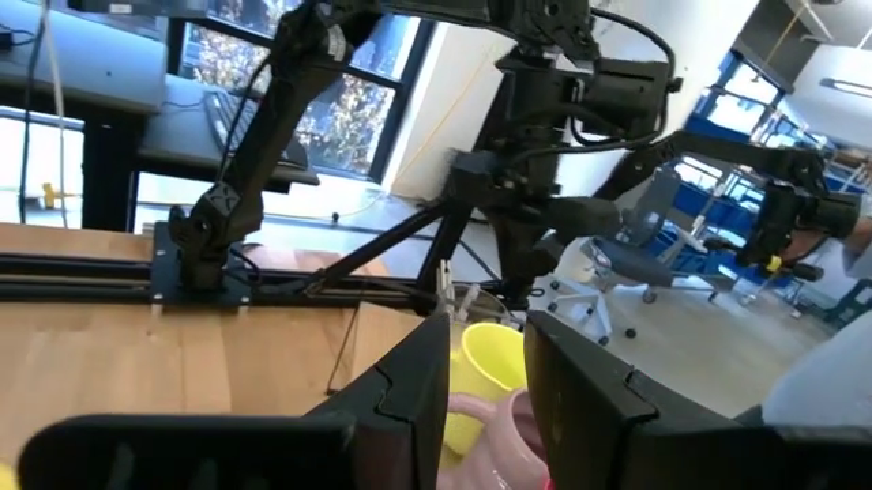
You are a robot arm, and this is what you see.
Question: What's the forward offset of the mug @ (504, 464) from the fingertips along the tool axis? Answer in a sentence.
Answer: Along where the gripper points, the separation between its tips and the mug @ (504, 464) is 4.2 inches.

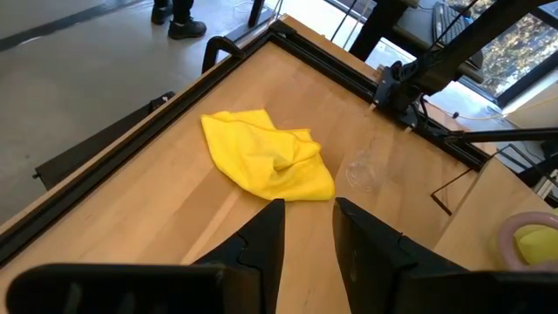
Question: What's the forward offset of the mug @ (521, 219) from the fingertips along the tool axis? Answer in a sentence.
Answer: Along where the gripper points, the separation between its tips and the mug @ (521, 219) is 6.8 inches.

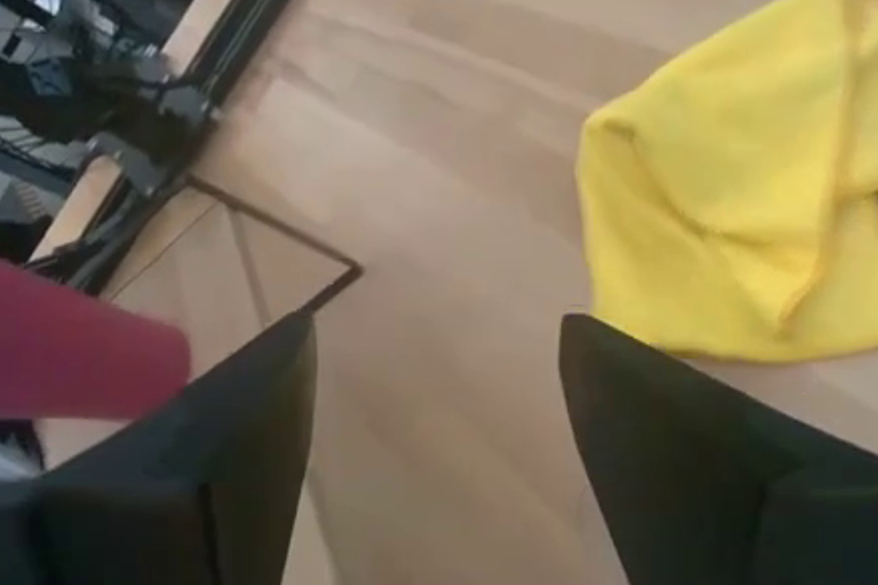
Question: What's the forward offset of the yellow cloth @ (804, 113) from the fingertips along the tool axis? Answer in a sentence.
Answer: Along where the gripper points, the separation between its tips and the yellow cloth @ (804, 113) is 10.3 inches.

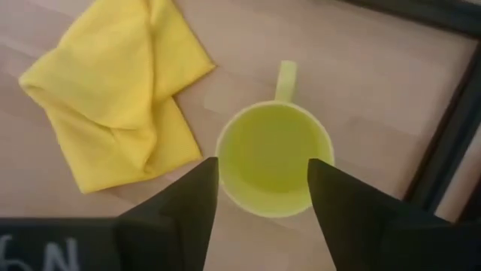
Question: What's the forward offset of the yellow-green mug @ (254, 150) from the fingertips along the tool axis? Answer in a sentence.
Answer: Along where the gripper points, the separation between its tips and the yellow-green mug @ (254, 150) is 4.0 inches.

